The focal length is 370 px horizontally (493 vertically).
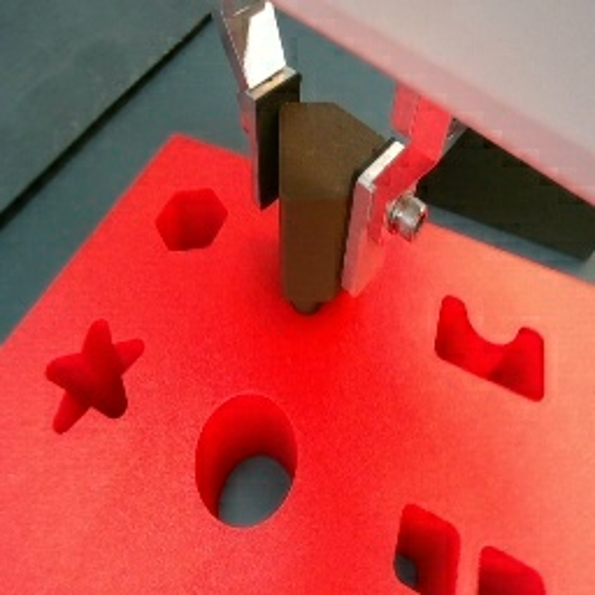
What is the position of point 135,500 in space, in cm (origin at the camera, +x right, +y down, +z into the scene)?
(-5.1, 5.0, 11.9)

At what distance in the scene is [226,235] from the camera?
17.5 centimetres

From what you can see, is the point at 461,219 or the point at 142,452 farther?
the point at 461,219

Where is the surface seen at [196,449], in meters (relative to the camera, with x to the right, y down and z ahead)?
(-0.033, 0.039, 0.127)

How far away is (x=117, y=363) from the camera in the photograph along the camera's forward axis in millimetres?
158

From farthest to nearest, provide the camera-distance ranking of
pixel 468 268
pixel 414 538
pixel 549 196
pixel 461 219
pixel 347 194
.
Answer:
pixel 461 219, pixel 549 196, pixel 468 268, pixel 414 538, pixel 347 194

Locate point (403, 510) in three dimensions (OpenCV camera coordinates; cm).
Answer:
(3.7, 5.2, 11.8)

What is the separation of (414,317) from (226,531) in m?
0.095

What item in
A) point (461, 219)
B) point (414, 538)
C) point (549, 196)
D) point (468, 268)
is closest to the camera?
point (414, 538)

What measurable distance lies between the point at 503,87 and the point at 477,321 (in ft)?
0.340

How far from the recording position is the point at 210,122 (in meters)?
0.308

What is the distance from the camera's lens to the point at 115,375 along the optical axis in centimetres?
16.5

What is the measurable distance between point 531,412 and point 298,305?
0.091m

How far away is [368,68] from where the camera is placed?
347 millimetres

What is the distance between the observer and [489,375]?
0.158 m

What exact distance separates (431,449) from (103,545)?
0.110 metres

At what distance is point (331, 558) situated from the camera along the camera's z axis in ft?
0.363

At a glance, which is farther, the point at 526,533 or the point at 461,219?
the point at 461,219

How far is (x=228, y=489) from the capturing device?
6.55 inches

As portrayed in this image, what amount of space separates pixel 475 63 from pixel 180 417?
119 mm

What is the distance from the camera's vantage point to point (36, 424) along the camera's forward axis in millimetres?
131

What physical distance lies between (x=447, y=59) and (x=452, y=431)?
3.83 inches
